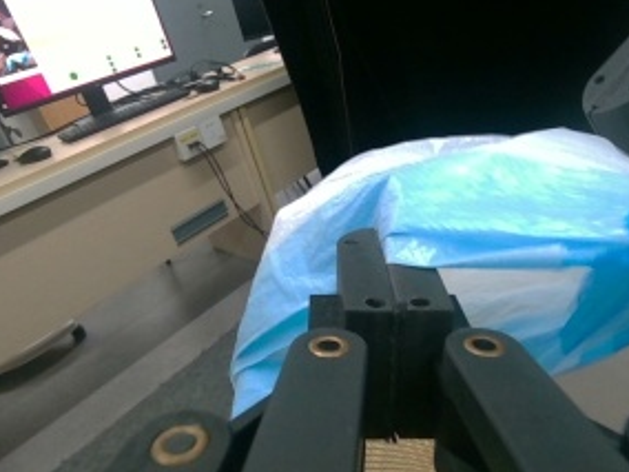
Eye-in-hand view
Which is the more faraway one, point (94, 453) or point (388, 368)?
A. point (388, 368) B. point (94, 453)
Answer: B
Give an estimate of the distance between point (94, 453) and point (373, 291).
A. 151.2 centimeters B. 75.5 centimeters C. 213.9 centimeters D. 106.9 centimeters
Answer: A
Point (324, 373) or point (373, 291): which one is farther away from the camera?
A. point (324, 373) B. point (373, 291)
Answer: B
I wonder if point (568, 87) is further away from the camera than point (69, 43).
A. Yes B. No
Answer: B
